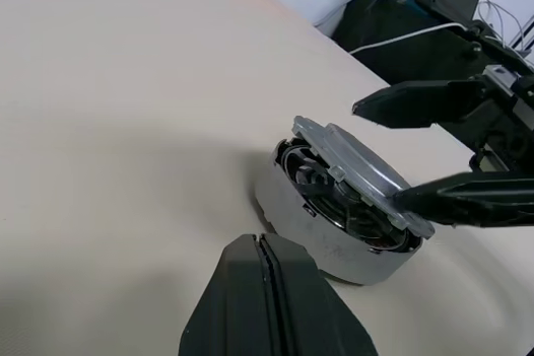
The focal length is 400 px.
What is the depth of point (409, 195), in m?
0.18
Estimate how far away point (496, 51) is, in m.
0.87
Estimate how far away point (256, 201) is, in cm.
24.0
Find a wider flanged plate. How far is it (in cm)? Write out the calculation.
Pixel: (354, 164)
Endpoints: (295, 118), (433, 229)
Size in pixels = √((433 − 295)² + (229 − 118)²) = 177 px
Real size ≈ 9.0 cm
Depth = focal length × real size ÷ size in pixels = 400 × 9.0 ÷ 177 = 20.3 cm
